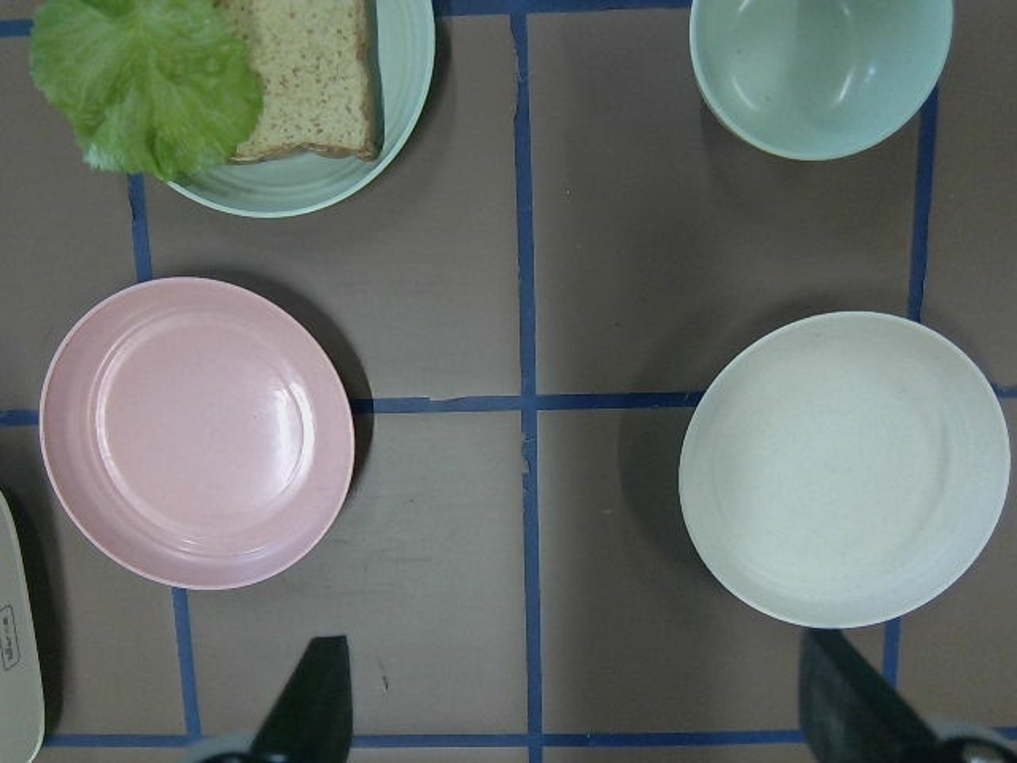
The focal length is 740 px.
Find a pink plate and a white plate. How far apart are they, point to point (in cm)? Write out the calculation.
Pink plate: at (194, 434), depth ~ 49.4 cm
White plate: at (846, 468), depth ~ 48.1 cm
Difference across the image ~ 42.8 cm
Depth difference = 49.4 - 48.1 = 1.3 cm
Straight-line distance = sqrt(difference across the image**2 + depth difference**2) = sqrt(42.8**2 + 1.3**2) = 42.8 cm
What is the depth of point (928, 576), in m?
0.48
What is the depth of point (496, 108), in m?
0.46
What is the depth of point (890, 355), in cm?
46.1
